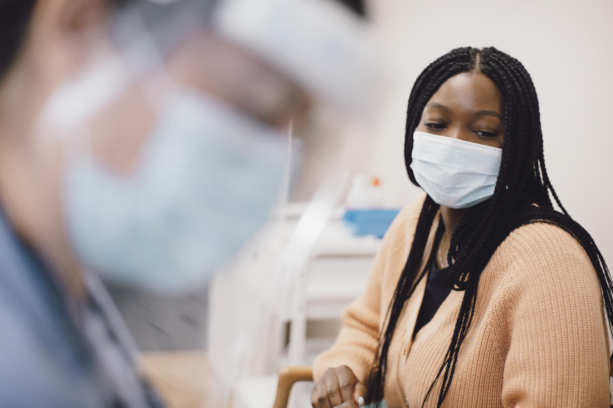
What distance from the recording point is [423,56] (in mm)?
1221

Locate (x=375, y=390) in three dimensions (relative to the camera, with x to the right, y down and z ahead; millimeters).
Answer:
(132, 355, 893)

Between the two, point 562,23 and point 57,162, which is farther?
point 57,162

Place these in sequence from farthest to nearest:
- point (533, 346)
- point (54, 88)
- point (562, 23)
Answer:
point (54, 88), point (562, 23), point (533, 346)

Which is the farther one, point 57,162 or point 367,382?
point 57,162

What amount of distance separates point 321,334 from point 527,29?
4.07ft

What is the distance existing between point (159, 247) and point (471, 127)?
0.73 m

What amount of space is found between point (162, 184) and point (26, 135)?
0.33 m

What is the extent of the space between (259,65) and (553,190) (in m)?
0.65

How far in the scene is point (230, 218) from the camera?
1.11m

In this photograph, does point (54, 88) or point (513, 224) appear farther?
point (54, 88)

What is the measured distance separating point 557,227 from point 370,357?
449mm

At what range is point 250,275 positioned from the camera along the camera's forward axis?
4.17 ft

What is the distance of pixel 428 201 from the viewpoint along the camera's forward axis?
90 centimetres

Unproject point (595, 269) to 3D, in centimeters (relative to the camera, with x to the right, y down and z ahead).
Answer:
(39, 9, 64)

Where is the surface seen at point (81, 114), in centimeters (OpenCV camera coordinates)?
(-52, -21, 109)

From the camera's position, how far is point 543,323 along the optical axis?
0.58 metres

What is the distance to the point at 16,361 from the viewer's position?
993 mm

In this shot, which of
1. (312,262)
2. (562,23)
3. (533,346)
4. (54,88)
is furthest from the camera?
(312,262)

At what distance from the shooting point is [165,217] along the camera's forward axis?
1.10m

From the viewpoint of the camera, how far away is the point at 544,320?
58cm

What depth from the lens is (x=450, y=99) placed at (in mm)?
706

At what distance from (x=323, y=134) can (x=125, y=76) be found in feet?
1.55
